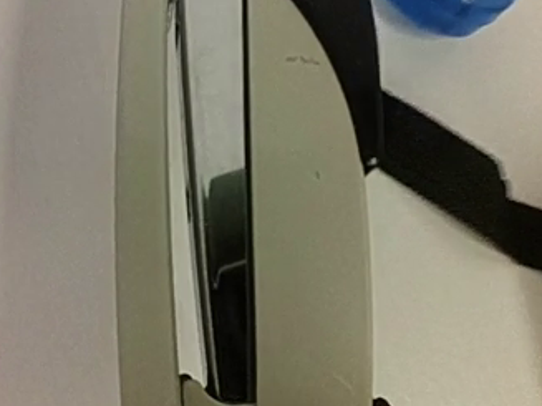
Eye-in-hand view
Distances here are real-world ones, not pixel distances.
How far apart, point to point, are the spot at pixel (x=358, y=143) and the spot at pixel (x=141, y=209)?
=> approx. 3.5 cm
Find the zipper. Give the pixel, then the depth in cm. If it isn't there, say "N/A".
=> N/A
Estimate the distance that separates the pale stapler at (x=305, y=246) and the spot at pixel (x=143, y=130). If it isn't there, say "N/A".
=> approx. 2.9 cm
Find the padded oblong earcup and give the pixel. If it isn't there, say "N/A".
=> N/A
Camera distance of the spot at pixel (x=506, y=110)?
=> approx. 22.6 cm
